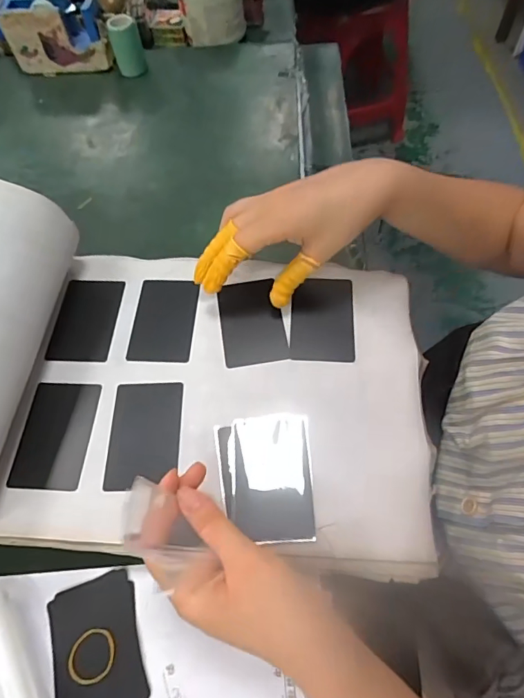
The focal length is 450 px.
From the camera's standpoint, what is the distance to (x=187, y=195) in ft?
1.751

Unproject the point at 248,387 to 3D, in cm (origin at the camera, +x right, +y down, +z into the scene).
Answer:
(-1.1, 3.1, 35.9)

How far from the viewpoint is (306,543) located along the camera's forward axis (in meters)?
0.305

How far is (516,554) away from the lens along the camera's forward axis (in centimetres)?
28.7

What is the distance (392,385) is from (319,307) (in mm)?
93

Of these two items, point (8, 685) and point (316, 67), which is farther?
point (316, 67)

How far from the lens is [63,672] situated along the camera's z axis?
30.6cm

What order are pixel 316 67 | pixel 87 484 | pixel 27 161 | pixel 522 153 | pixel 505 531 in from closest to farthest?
pixel 505 531
pixel 87 484
pixel 27 161
pixel 316 67
pixel 522 153

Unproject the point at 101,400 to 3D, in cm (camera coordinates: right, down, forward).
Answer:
(-13.0, 4.2, 36.4)

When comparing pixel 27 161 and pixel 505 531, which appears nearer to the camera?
pixel 505 531

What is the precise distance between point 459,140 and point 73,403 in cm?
177.5

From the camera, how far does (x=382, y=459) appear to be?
1.095ft

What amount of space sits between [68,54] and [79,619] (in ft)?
2.286

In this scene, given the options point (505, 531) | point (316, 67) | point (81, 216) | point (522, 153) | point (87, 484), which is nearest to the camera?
point (505, 531)

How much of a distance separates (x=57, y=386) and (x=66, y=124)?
1.387 ft

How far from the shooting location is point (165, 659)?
309 mm

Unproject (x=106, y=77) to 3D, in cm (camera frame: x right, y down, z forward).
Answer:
(-22.4, -39.3, 65.1)

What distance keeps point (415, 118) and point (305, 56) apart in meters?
1.270

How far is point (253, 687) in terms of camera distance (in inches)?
11.72

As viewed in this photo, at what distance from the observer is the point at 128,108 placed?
0.617 m

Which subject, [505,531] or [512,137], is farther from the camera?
[512,137]

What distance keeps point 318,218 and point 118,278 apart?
7.69 inches

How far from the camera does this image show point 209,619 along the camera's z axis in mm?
244
